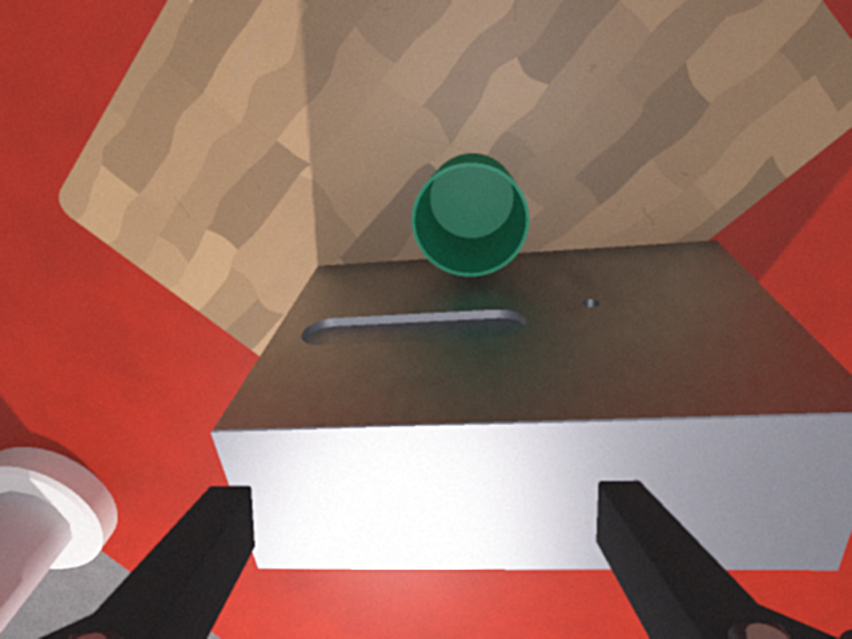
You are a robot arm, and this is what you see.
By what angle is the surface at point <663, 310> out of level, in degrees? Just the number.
90
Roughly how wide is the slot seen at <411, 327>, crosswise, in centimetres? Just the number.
2
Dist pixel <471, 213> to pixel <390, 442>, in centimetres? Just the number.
13
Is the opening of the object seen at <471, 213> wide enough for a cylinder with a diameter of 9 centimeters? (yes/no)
no
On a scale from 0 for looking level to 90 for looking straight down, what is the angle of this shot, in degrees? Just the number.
61
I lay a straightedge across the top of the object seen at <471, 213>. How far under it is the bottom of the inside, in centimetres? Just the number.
3
